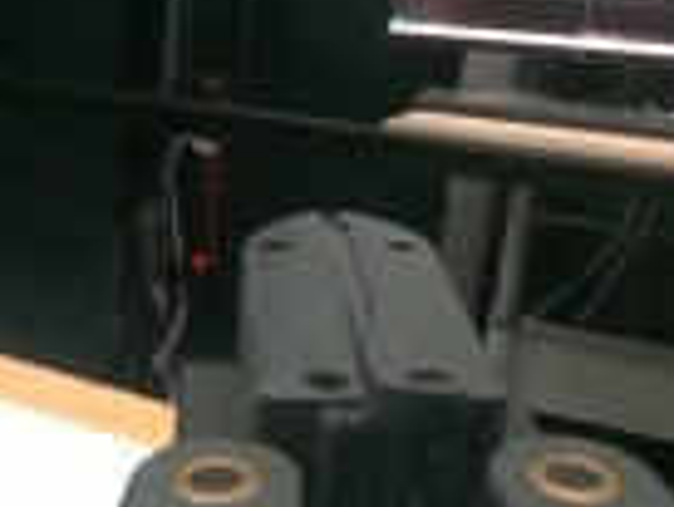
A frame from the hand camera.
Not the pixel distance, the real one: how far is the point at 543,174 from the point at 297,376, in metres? 1.14 metres
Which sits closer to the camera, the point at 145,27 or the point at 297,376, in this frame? the point at 297,376
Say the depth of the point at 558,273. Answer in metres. 2.14 metres
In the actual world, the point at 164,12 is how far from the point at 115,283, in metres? 0.61 metres
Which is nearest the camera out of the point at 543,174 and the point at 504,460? the point at 504,460
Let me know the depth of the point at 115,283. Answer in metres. 1.88 metres
